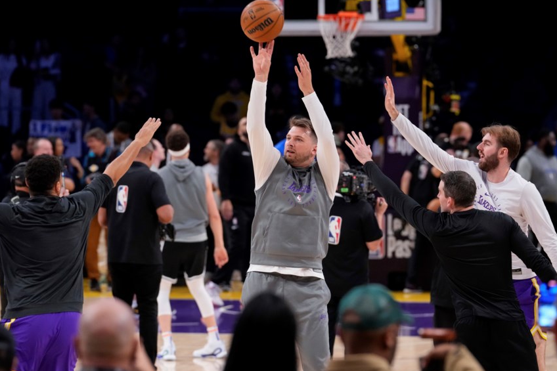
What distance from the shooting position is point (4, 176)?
26770mm

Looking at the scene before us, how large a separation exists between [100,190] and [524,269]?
11.0 feet

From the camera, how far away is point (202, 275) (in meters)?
17.4

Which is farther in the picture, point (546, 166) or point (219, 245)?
point (546, 166)

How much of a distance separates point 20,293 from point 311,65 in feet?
81.7

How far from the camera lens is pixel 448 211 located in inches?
453

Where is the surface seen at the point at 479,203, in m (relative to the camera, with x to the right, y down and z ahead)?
(1.43, 0.13, 12.25)

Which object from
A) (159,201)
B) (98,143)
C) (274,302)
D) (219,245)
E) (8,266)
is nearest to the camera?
(274,302)

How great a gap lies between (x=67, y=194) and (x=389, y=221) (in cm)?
1291

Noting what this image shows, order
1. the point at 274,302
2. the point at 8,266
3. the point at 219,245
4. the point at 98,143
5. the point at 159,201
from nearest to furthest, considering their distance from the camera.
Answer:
the point at 274,302 < the point at 8,266 < the point at 159,201 < the point at 219,245 < the point at 98,143

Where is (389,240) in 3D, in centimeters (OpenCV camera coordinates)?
(156, 76, 2427)

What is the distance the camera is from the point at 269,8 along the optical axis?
42.1ft

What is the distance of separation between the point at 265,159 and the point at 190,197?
6.45 meters

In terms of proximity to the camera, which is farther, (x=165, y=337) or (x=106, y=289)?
(x=106, y=289)

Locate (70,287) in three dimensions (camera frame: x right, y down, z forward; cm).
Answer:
(-123, 61, 1030)

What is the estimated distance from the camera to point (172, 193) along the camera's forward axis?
17525 millimetres

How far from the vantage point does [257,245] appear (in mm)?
11119

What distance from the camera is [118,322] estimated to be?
5.82 meters

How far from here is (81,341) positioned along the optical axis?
5885 millimetres

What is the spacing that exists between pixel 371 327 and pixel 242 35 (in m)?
30.5

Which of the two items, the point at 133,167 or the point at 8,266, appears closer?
the point at 8,266

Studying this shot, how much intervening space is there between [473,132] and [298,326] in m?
24.0

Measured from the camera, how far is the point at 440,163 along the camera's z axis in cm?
1259
